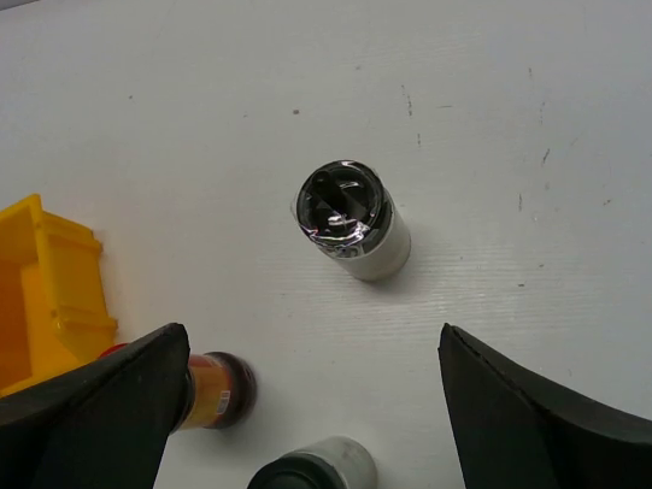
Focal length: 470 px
Give me the fingertip distance to the silver-lidded jar seen at [347, 214]. Round it. 7 inches.
